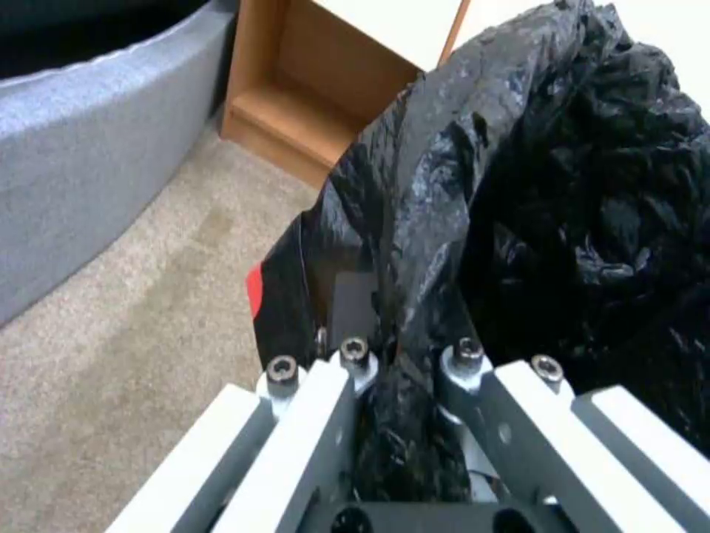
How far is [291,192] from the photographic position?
0.781 m

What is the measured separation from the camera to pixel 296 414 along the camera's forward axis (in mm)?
80

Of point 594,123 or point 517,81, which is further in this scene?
point 594,123

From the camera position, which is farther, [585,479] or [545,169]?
[545,169]

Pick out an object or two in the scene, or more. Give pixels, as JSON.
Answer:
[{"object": "black bag", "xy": [518, 184]}]

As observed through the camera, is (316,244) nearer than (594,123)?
Yes

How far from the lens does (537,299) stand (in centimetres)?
21.0

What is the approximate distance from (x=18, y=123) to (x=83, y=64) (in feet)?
0.324

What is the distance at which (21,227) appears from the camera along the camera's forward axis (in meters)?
0.348

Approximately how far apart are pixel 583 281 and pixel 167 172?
2.036 ft

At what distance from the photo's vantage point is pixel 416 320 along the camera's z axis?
10.0 cm

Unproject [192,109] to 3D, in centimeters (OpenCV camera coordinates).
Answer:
(-29.3, -21.0, 64.6)

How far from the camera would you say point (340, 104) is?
1.025 meters

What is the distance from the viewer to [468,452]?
96 millimetres

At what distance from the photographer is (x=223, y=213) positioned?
25.50 inches

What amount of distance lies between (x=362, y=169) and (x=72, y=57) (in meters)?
0.401

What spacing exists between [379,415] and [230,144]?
791 millimetres

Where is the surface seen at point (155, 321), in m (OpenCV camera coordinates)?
(-0.259, 0.054, 0.465)
